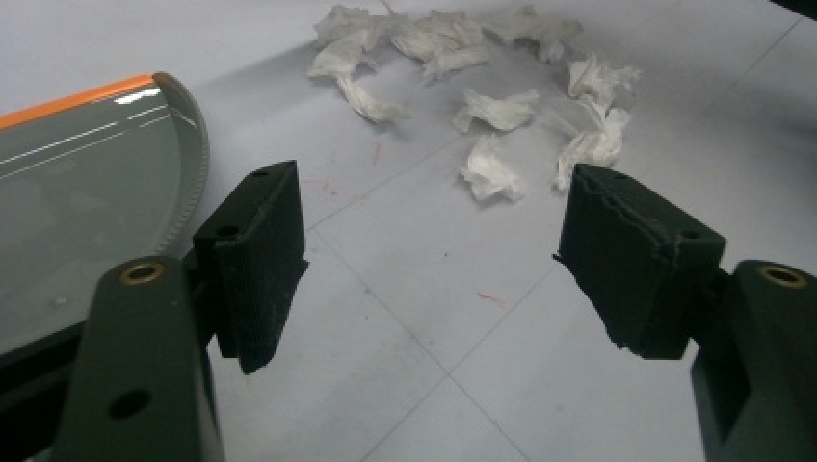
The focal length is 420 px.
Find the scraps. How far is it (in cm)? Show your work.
Pixel: (501, 106)
Opposite edges: (459, 110), (534, 110)
Size in the image = 534 - 459 = 75 px
Physical size ~ 5.0 cm
Distance from the camera = focal length * physical size / size in the image = 420 * 5.0 / 75 = 28.0 cm
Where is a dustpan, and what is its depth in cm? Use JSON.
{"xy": [87, 174], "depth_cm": 19.9}
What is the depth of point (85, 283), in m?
0.170
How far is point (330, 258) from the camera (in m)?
0.195
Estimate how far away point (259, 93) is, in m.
0.250
